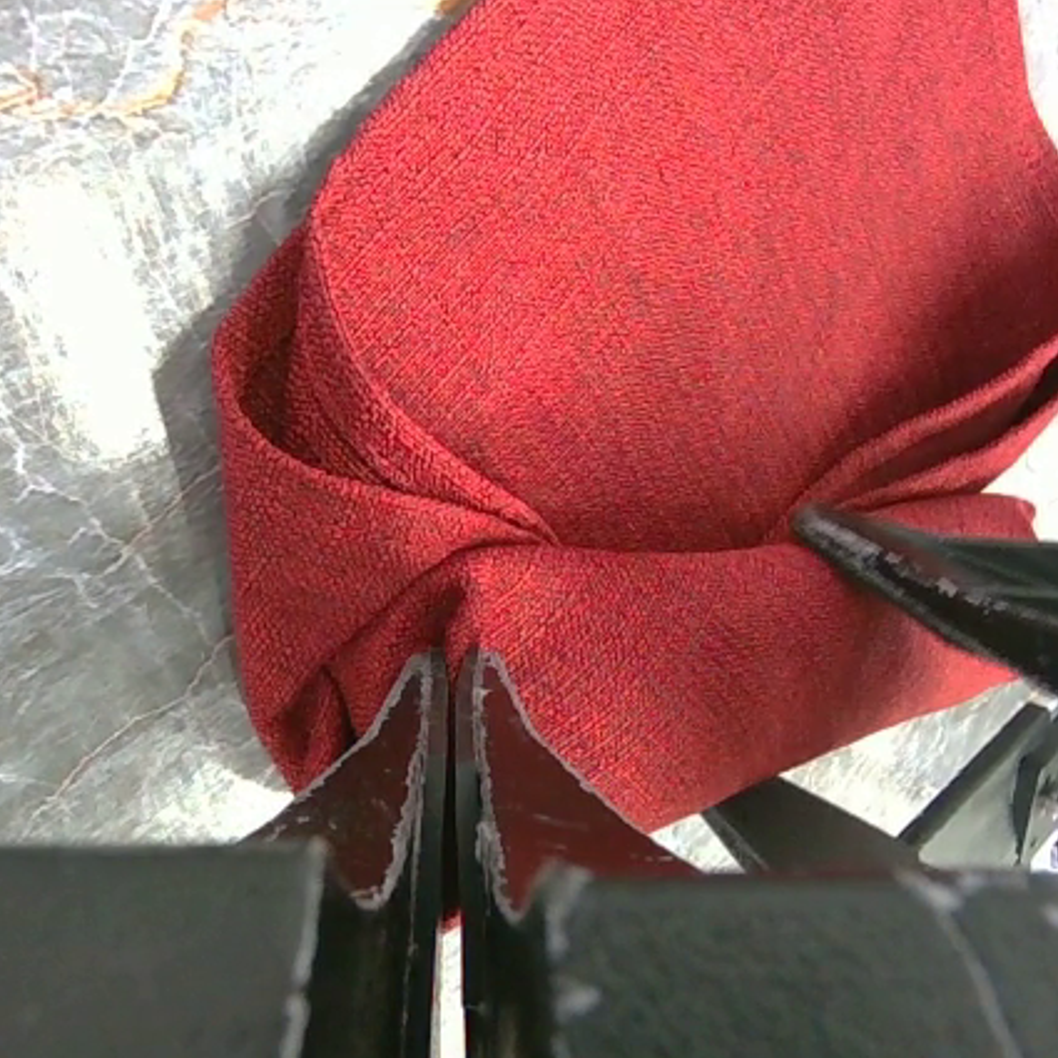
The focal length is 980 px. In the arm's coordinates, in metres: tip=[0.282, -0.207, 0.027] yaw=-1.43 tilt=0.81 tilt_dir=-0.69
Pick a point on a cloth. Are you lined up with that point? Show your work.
Cloth: at (713, 242)
Going straight down, the gripper lands at: (376, 625)
Offset right in the picture ≈ 0.078 m
Offset up in the picture ≈ 0.059 m
Picture right, in the arm's axes = (cos(yaw), sin(yaw)) = (cos(-1.43), sin(-1.43)) = (0.140, -0.990)
Picture up, in the arm's axes = (-sin(yaw), cos(yaw)) = (0.990, 0.140)
Move = offset right * picture right + offset up * picture up = 0.078 * (0.140, -0.990) + 0.059 * (0.990, 0.140) = (0.069, -0.069) m
Target = tip + move = (0.282, -0.207) + (0.069, -0.069) = (0.351, -0.276) m
Length of the move = sqrt(0.069^2 + (-0.069)^2) = 0.098 m
Lined up (within 0.02 m)? 0.098 >= 0.02, so no
